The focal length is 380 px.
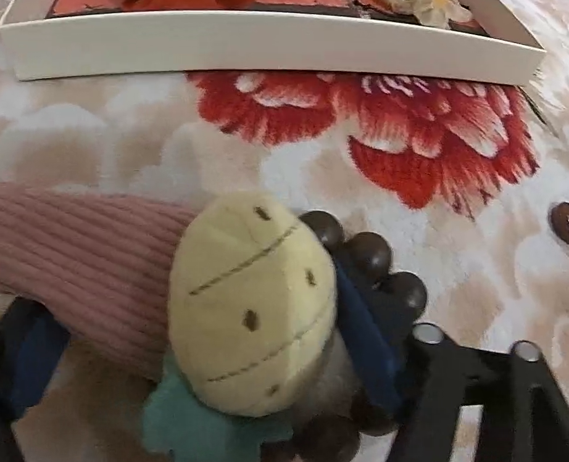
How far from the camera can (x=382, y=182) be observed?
0.534 feet

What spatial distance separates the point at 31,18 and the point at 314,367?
8.35 inches

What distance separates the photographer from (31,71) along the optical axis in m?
0.14

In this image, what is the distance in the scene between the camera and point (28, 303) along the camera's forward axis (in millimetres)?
83

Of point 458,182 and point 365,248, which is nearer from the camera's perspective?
point 365,248

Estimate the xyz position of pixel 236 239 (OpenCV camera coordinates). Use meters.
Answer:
(-0.011, 0.002, 0.085)

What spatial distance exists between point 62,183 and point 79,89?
55mm

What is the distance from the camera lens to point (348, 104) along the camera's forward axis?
0.599ft

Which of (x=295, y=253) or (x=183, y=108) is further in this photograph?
(x=183, y=108)

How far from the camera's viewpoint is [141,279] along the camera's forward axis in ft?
0.30

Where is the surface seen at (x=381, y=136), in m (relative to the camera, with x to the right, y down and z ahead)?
(0.048, -0.043, 0.176)

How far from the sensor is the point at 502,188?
0.585ft

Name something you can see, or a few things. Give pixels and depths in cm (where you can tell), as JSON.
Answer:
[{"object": "plush pineapple hair clip", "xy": [253, 298], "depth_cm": 8.1}, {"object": "white tray", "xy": [265, 55], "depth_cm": 16.8}, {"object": "brown bead bracelet", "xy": [382, 261]}]

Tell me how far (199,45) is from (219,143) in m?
0.05

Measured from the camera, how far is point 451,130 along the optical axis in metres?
0.19

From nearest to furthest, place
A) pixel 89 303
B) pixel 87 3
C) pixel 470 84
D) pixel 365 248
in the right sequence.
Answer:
pixel 89 303, pixel 365 248, pixel 87 3, pixel 470 84

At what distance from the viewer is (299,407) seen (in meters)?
0.11

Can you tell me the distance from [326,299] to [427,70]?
0.548 ft
